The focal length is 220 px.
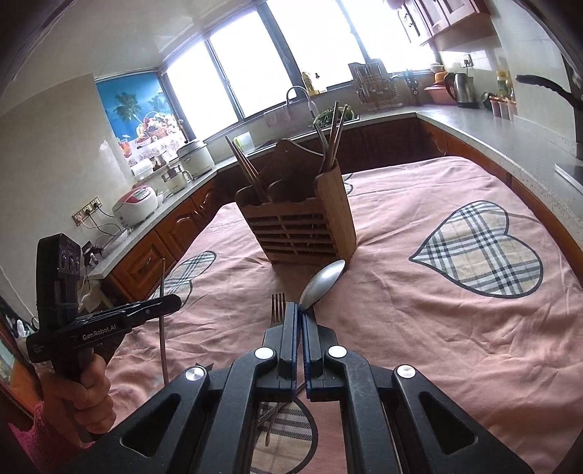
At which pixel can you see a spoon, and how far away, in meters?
[323,283], 0.115 meters

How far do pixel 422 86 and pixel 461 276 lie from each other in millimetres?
1686

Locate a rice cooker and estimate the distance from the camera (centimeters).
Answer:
[137,208], 110.3 centimeters

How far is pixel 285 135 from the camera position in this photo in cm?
175.4

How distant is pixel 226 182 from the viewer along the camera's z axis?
1.608 metres

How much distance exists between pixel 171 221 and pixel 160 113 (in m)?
1.575

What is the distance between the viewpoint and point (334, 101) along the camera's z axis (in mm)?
1491

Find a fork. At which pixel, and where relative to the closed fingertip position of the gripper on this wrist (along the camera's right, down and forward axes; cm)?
[278, 310], offset (-2.6, 4.5, 16.7)

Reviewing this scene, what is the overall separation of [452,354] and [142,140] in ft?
7.942

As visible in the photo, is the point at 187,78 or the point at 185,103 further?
the point at 185,103

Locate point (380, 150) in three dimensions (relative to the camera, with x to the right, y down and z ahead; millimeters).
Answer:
(503, -596, 1188)

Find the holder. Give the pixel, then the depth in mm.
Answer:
(302, 226), 297 mm

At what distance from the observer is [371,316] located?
236 mm

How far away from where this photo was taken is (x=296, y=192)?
308mm

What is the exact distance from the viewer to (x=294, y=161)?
1.005 feet

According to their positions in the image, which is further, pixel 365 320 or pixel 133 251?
pixel 133 251

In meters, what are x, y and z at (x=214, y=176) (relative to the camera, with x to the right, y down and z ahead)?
(-0.613, -0.553, 1.550)

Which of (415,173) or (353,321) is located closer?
(353,321)

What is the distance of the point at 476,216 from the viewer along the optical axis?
0.270m

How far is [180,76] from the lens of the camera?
1699mm

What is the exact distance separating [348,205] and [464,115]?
3.144 feet
